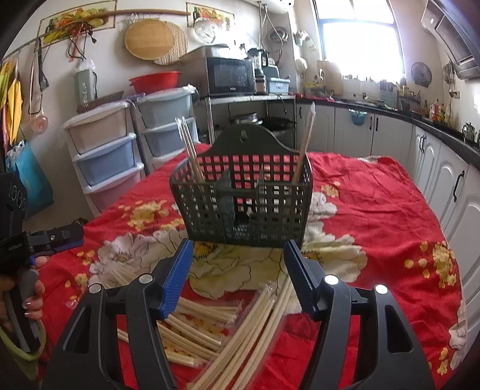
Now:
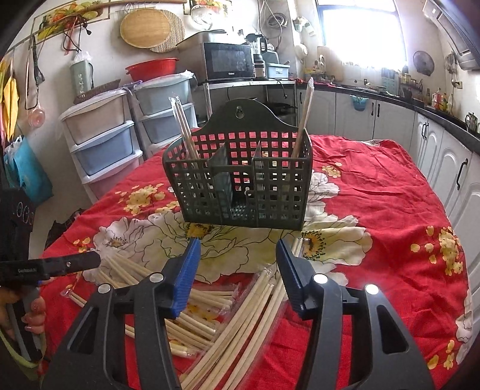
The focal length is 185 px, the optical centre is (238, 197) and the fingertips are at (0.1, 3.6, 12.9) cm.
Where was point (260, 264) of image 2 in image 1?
[262, 281]
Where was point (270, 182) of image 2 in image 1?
[272, 206]
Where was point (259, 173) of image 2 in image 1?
[263, 197]
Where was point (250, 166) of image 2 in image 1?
[254, 190]
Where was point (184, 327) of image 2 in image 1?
[190, 338]
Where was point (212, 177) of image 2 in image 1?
[217, 200]
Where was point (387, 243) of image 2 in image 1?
[381, 260]
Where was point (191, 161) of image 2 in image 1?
[197, 184]
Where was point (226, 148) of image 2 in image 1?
[230, 170]
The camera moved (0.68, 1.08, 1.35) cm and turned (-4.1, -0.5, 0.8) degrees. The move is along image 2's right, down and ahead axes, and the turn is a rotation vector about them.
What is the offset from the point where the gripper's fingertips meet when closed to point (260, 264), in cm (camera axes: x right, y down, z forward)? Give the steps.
In image 1: (262, 281)
Lens distortion: small
With the camera's turn undone = (262, 281) rotated by (4.1, 0.5, -0.8) degrees = (264, 265)
Disparity in x = 264 - 260 = 4 px, too small to triangulate
Depth by eye ≈ 19.7 cm
Right of the camera ≈ 2.5 cm
Down from the camera ≈ 7.5 cm
Offset = (right, down, depth) - fingertips = (2.5, 7.5, 19.7) - (0.1, 3.6, 12.9) = (2.4, 3.9, 6.8) cm
Would closing now pinch that exact spot? no
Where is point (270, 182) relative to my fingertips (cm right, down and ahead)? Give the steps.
In image 1: (272, 206)
Lens distortion: small
With the camera's turn undone = (272, 206) rotated by (4.1, 0.5, -0.8) degrees = (274, 192)
Disparity in y = 192 - 182 = 10 px
Pixels from centre = 192 - 197 = -5 px
Depth = (focal length · move down - pixels from centre · move ahead) / disparity = (185 · 1.08 - (-5) · 1.35) / 10 = (199.8 - (-6.75)) / 10 = 206.55 / 10 = 20.7 cm
Right of the camera = (x - centre x) · depth / focal length = (270 - 238) · 20.7 / 185 = 3.6 cm
Down from the camera = (y - centre y) · depth / focal length = (182 - 197) · 20.7 / 185 = -1.7 cm
Offset = (right, down, depth) - fingertips = (3.6, -1.7, 20.7) - (0.1, 3.6, 12.9) = (3.5, -5.3, 7.8) cm
Would closing now pinch that exact spot? no
